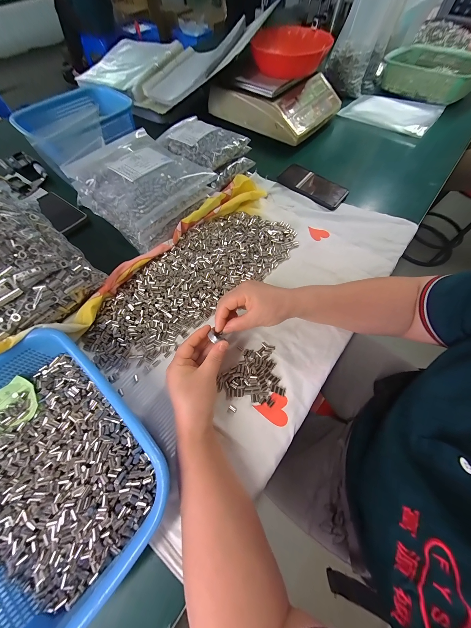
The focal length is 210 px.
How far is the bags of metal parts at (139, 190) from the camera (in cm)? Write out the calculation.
Opposite edges: (74, 160), (168, 238)
Physical span: about 24.6 cm
Span in the image = sqrt((168 - 74)^2 + (238 - 160)^2) = 122 px
Distance = focal length * physical span / span in the image = 210 * 24.6 / 122 = 42.3 cm
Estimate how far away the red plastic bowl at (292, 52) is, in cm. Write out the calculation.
Opposite edges: (250, 43), (333, 43)
Physical span: about 22.6 cm
Span in the image = 333 - 250 = 83 px
Distance = focal length * physical span / span in the image = 210 * 22.6 / 83 = 57.2 cm
